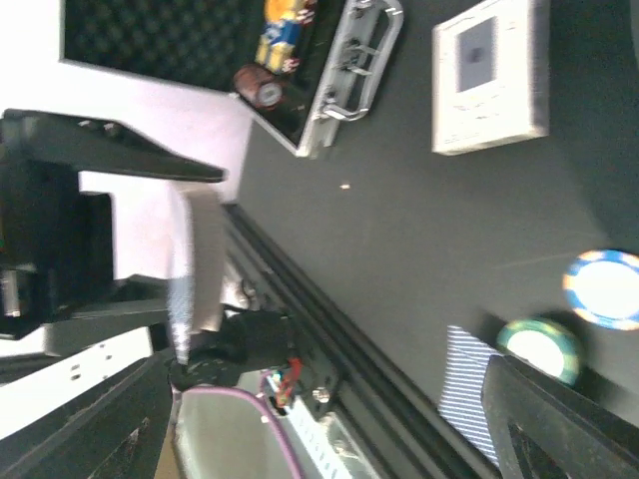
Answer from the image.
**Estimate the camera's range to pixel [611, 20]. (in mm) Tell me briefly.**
199mm from the camera.

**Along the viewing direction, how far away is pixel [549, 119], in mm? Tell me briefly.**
Close to 223mm.

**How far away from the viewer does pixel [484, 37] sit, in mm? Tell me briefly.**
Around 239mm.

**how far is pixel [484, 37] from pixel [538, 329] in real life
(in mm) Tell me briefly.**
177mm

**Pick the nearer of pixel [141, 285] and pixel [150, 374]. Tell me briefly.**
It's pixel [150, 374].

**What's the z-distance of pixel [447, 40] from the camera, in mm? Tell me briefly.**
Close to 262mm.

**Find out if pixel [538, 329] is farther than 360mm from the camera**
nope

